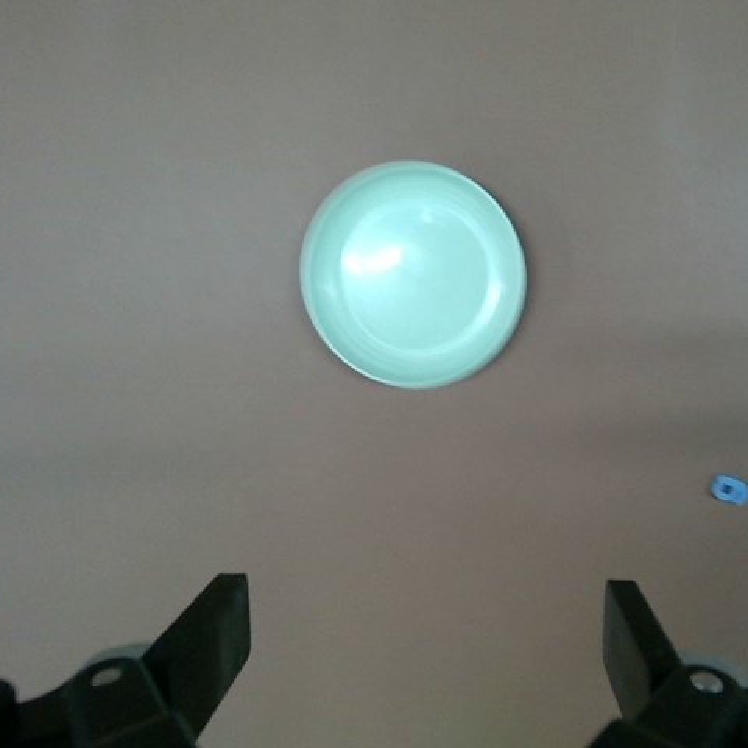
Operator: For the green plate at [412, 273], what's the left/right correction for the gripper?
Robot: Roughly 4 cm to the left.
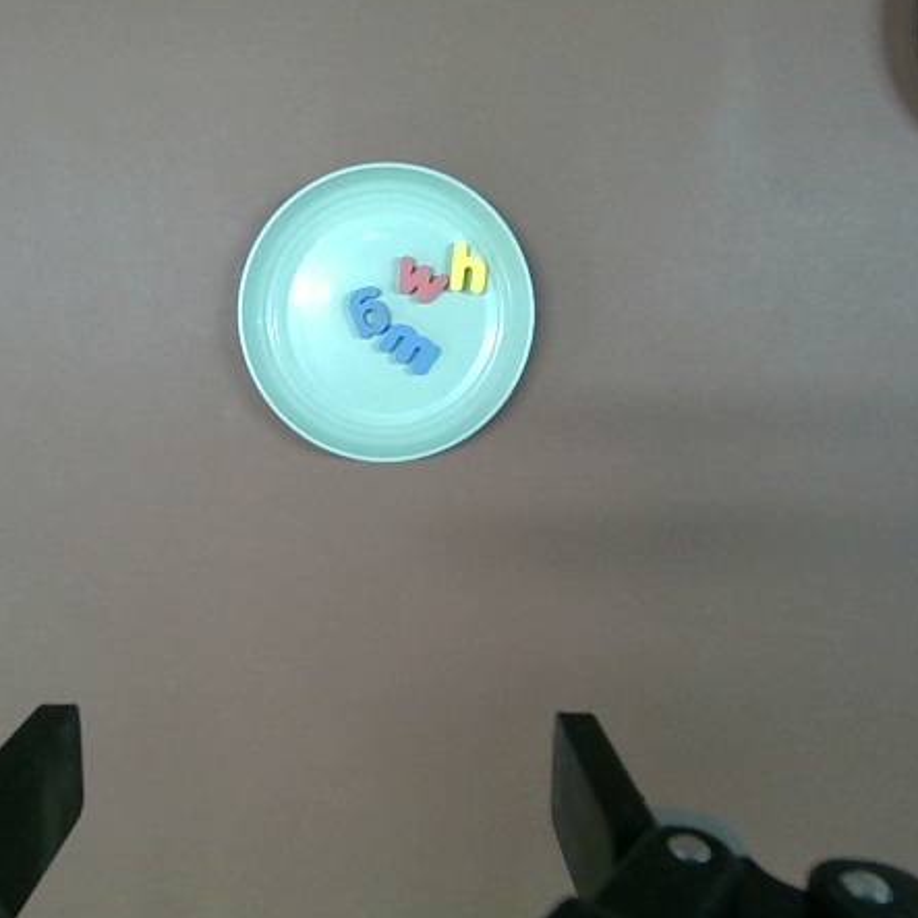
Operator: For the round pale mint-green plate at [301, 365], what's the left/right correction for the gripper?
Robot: Roughly 4 cm to the left.
